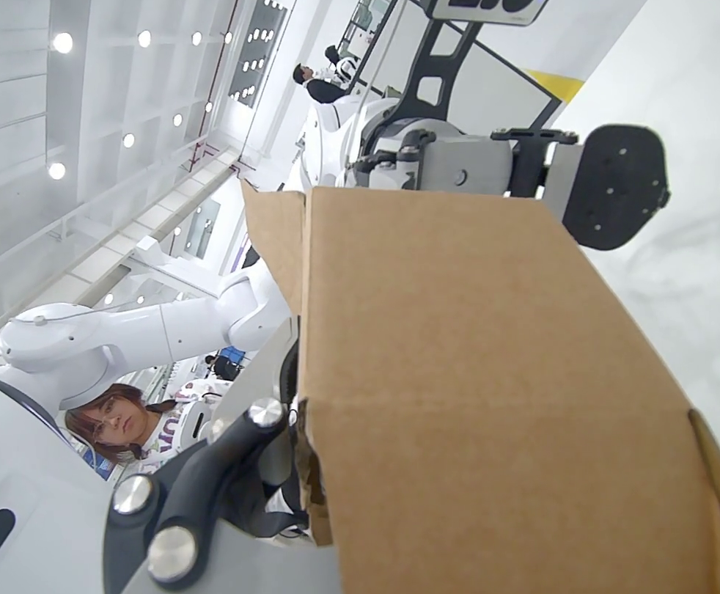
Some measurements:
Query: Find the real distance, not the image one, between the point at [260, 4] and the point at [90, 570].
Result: 8048 millimetres
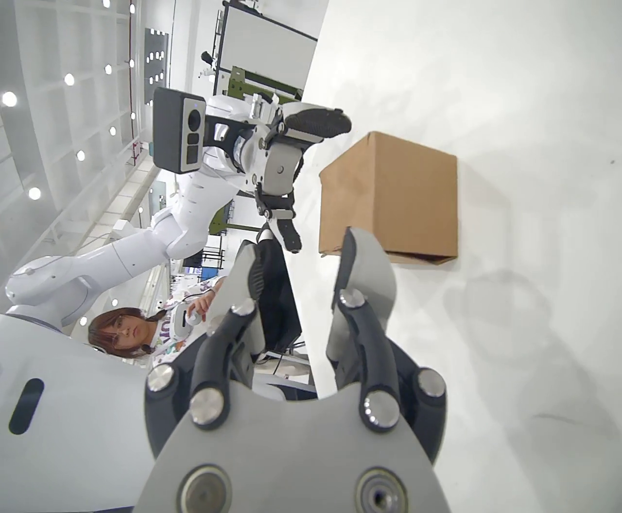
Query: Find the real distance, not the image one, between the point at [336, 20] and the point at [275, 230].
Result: 423 millimetres
